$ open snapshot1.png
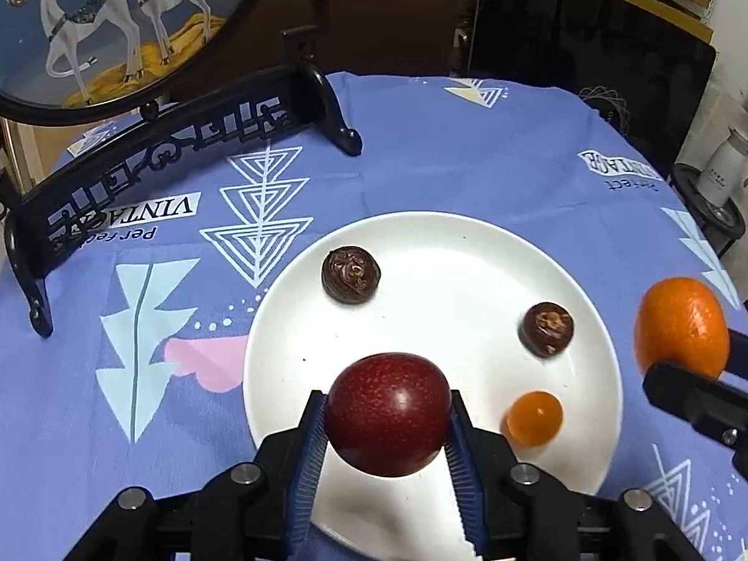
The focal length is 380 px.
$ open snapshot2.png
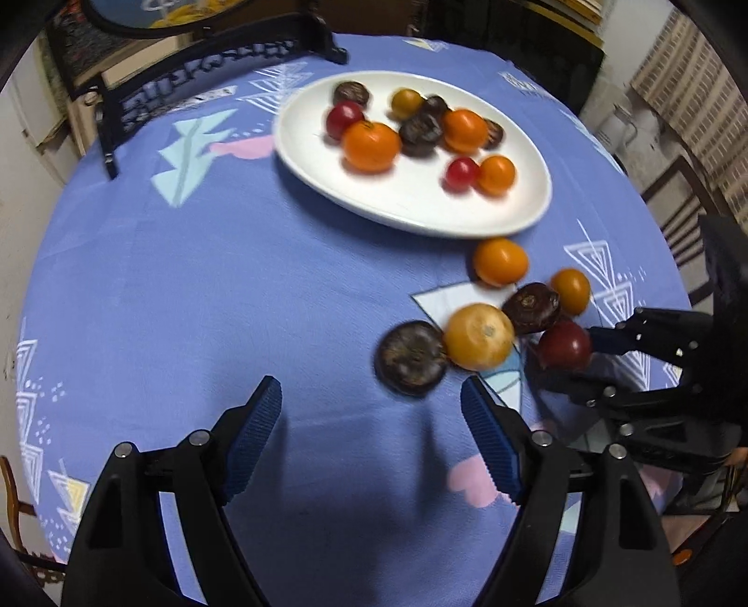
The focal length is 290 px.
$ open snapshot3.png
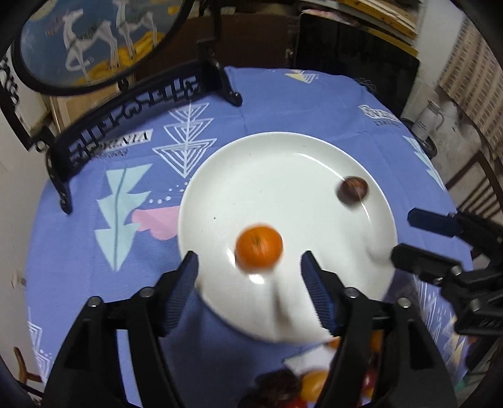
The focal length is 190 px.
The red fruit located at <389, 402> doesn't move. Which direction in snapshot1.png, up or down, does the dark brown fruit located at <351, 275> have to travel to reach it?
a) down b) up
a
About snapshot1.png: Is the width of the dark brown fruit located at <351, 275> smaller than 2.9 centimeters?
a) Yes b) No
b
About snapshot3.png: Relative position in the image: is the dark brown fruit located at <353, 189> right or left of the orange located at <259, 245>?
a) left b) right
b
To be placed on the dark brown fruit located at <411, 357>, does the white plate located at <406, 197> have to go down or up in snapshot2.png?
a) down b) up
a
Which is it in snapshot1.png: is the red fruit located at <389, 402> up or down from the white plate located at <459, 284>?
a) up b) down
b
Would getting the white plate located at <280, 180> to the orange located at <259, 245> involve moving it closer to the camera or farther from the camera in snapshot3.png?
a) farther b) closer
b
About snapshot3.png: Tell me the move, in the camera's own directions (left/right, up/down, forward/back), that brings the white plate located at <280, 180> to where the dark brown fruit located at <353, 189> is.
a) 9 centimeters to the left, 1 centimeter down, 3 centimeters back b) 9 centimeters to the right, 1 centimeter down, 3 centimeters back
b
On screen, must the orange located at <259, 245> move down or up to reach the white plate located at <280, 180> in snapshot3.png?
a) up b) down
a
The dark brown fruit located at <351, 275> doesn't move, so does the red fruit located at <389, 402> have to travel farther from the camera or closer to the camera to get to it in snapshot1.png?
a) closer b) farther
b
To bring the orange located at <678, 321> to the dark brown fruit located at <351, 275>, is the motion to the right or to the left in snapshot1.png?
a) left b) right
a
